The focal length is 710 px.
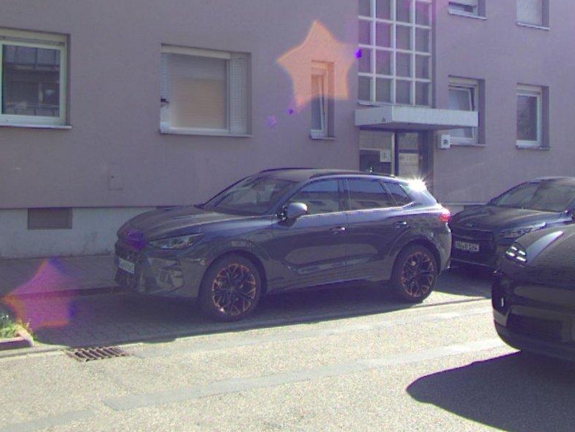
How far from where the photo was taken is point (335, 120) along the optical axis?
1399cm

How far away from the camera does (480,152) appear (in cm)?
1647

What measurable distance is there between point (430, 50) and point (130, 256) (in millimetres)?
9873

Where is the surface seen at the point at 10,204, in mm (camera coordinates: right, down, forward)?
(-4216, -153, 10450)

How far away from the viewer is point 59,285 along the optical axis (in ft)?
28.0

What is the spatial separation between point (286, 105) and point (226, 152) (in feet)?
5.10

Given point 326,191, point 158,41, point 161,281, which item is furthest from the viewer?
point 158,41

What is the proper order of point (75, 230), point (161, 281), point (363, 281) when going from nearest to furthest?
1. point (161, 281)
2. point (363, 281)
3. point (75, 230)

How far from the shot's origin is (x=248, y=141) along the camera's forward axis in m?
12.9

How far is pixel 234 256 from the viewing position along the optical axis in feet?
25.6

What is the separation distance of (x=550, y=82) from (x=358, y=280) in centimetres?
1027

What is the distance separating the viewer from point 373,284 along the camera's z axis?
32.3 ft

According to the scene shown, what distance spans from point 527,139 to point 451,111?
4.17 m

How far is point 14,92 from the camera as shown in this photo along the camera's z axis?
622 inches

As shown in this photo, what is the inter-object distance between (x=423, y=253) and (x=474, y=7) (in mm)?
8937

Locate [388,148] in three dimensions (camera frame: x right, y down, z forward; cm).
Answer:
(209, -137, 1515)

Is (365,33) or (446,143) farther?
(446,143)

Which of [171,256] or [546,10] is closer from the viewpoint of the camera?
[171,256]

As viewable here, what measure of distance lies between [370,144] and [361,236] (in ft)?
28.1

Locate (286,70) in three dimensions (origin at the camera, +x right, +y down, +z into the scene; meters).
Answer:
(-0.04, -2.63, 13.26)

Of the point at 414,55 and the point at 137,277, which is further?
the point at 414,55

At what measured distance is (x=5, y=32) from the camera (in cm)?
1040

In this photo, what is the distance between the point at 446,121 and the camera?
14.8 meters
